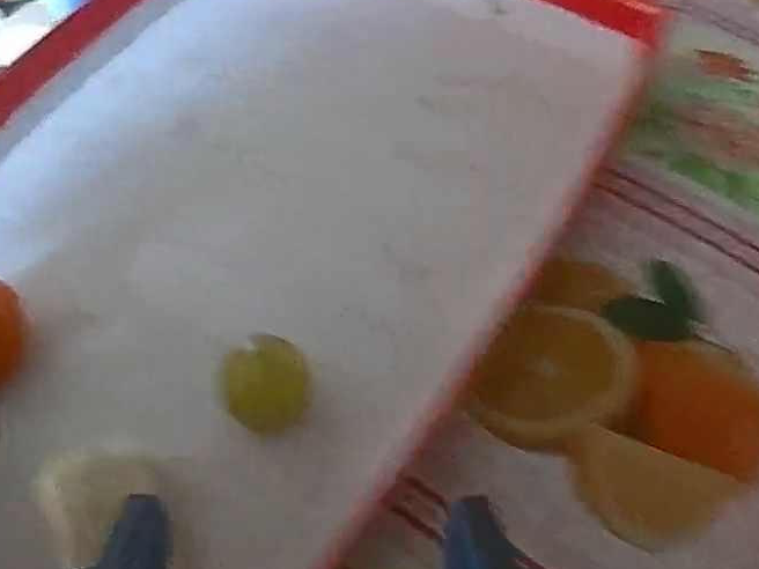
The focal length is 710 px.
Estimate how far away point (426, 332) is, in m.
0.189
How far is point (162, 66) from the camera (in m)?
0.270
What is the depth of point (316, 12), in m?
0.273
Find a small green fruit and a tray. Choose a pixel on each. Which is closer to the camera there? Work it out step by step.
Small green fruit: pixel (260, 375), depth: about 17.0 cm
Tray: pixel (325, 124), depth: about 23.7 cm
Depths: 17.0 < 23.7
Closer: small green fruit
